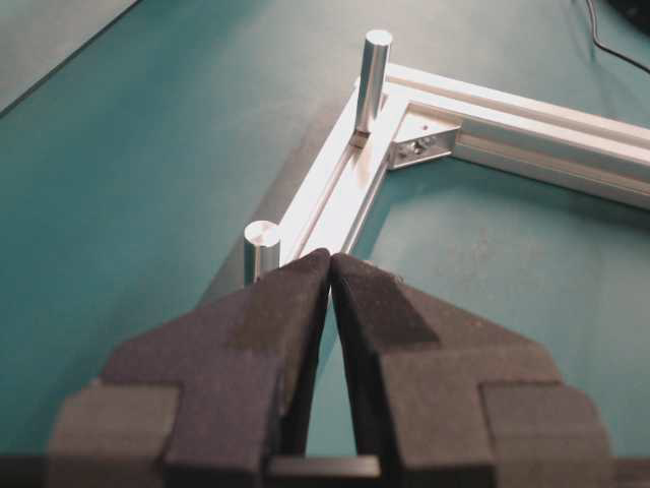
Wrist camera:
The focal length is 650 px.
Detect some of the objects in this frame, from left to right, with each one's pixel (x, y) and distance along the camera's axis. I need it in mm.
silver metal cylinder: [262, 239]; 200 mm
silver metal cylinder: [378, 43]; 291 mm
metal corner bracket: [397, 117]; 339 mm

